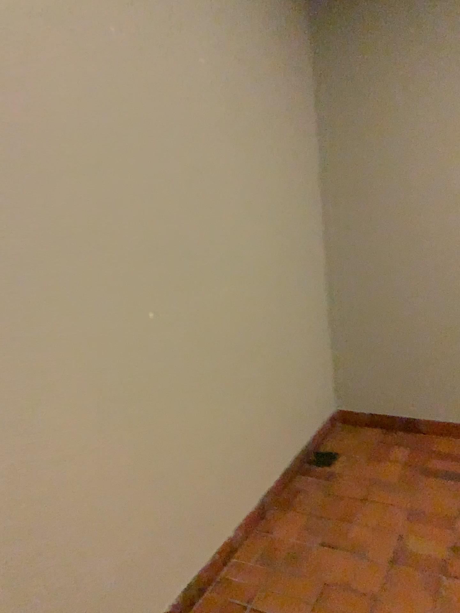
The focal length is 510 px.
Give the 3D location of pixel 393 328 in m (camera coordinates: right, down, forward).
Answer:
(0.97, 0.17, 3.03)

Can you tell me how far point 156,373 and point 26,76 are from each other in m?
0.98

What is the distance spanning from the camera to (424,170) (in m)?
2.77

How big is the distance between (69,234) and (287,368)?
1697 mm

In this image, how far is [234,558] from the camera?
2.08 metres

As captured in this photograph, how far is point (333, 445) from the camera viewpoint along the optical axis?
2.96 metres

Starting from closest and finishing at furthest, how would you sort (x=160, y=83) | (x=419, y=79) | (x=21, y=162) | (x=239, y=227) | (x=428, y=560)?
(x=21, y=162) < (x=160, y=83) < (x=428, y=560) < (x=239, y=227) < (x=419, y=79)

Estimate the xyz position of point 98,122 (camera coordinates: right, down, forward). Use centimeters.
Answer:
(-39, -53, 151)

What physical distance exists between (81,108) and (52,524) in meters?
1.15

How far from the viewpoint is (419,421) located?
308cm

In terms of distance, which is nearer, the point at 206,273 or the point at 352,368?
the point at 206,273

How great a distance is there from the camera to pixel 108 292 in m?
1.55

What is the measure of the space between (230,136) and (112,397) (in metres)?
1.28

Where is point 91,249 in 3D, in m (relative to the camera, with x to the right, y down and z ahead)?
(-0.40, -0.15, 1.49)

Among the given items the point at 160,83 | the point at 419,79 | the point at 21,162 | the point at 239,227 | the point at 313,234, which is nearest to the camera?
the point at 21,162

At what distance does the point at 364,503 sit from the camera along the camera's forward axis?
2.38 meters

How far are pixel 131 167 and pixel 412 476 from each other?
201cm

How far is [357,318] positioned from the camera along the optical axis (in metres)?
3.13

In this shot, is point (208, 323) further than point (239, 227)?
No

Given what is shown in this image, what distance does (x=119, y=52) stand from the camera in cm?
161

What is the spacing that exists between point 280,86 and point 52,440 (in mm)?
2197

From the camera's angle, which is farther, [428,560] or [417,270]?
[417,270]

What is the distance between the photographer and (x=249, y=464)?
94.7 inches
